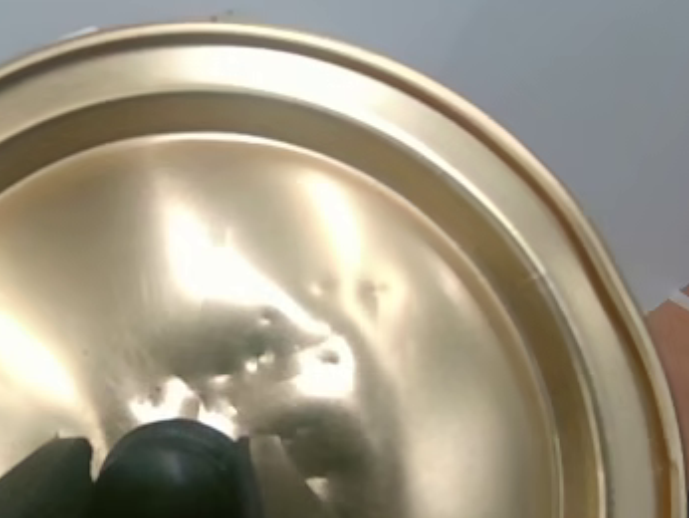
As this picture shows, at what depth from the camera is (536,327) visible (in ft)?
0.474

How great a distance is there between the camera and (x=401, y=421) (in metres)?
0.145

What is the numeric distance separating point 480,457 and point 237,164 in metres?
0.071

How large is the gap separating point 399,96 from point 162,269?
0.055 metres

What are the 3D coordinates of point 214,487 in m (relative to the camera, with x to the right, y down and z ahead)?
(-0.020, 0.036, 0.118)

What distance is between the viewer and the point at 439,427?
145 millimetres

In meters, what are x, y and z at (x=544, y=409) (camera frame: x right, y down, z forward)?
(0.036, 0.028, 0.146)

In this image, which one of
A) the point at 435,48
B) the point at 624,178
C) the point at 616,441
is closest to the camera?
the point at 616,441

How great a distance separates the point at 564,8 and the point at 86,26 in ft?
0.971

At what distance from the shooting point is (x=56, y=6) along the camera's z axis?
0.330 m

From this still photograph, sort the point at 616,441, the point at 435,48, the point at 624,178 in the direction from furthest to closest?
the point at 624,178
the point at 435,48
the point at 616,441

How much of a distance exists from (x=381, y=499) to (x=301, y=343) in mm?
32

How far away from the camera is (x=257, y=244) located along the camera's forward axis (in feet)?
0.488

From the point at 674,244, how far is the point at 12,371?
0.623 metres

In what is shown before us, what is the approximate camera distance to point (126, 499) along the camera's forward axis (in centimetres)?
11.6

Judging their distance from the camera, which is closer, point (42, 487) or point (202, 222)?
point (42, 487)

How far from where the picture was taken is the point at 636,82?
21.97 inches

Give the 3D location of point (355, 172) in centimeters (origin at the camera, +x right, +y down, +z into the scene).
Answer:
(0.2, -1.7, 15.1)

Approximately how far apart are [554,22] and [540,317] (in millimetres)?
395

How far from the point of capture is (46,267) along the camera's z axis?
0.146m

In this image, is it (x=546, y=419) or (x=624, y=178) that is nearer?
(x=546, y=419)

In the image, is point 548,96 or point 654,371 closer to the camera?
point 654,371

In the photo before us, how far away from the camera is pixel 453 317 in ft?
0.485
